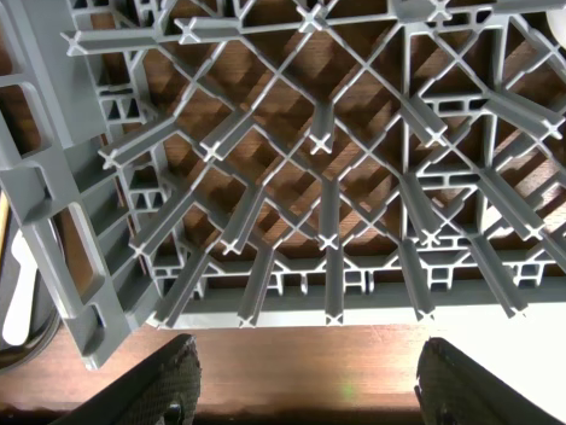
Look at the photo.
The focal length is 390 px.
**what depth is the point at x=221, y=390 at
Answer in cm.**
about 40.8 centimetres

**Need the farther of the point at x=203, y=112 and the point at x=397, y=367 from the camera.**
the point at x=397, y=367

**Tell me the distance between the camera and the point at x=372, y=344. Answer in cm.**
about 35.4 centimetres

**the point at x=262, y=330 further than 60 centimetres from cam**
no

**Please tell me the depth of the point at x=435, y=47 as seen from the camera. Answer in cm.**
about 23.5 centimetres

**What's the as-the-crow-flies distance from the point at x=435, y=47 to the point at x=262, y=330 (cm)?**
about 27.1 centimetres

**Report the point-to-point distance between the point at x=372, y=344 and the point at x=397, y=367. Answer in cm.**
about 3.7 centimetres

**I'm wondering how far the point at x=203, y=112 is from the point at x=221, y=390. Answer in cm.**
about 28.5 centimetres

